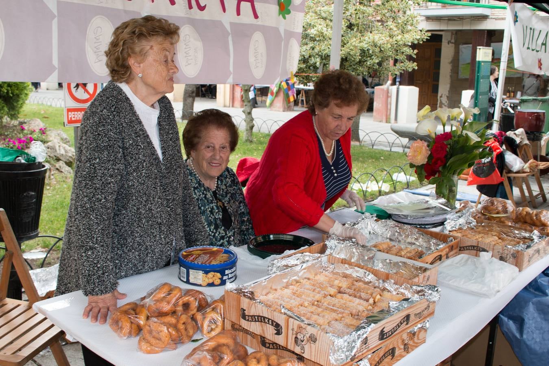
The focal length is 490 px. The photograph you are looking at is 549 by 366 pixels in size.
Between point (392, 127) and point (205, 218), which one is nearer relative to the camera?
point (205, 218)

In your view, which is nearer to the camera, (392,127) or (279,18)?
(279,18)

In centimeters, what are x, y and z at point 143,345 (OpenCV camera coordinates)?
(-36, 44, 133)

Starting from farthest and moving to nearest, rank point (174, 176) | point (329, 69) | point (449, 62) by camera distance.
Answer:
point (449, 62) > point (329, 69) > point (174, 176)

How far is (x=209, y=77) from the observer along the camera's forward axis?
3.10 metres

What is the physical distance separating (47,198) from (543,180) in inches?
302

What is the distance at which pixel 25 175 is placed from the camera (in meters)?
2.93

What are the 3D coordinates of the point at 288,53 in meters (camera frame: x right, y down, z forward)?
(0.10, -0.97, 3.64)

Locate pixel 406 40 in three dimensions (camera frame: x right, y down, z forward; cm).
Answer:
(280, -304, 1041)

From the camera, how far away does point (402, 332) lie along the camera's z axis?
1.35 m

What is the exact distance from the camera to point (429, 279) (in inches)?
68.7

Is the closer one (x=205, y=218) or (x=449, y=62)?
(x=205, y=218)

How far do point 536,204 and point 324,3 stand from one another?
20.4 feet

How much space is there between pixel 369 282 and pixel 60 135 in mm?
7195

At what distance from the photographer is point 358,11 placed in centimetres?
991

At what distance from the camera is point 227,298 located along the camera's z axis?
54.2 inches

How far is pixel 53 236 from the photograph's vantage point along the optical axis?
390 cm

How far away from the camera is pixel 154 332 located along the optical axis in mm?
1343

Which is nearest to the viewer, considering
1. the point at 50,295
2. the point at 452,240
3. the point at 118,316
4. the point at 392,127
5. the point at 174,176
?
the point at 118,316

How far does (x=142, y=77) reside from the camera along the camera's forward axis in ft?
5.69

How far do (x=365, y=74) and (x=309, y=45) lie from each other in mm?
1400

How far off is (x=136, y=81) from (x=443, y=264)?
4.63 feet

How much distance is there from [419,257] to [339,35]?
2.09 meters
